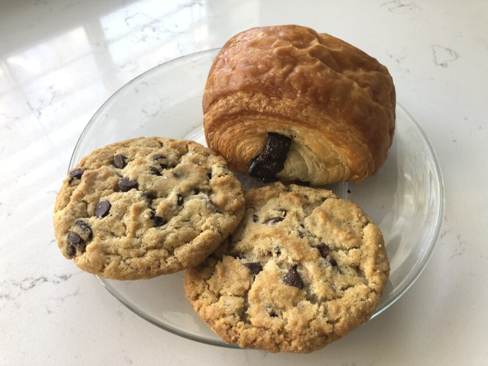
the clear glass plate range from camera (cm) = 34.8
the chocolate croissant depth value (cm) = 31.2
camera distance the dark chocolate chunk @ (271, 157) minus the chocolate chip cookie @ (292, 272) (cm) = 4.5
depth of point (309, 237) (cm) = 30.6
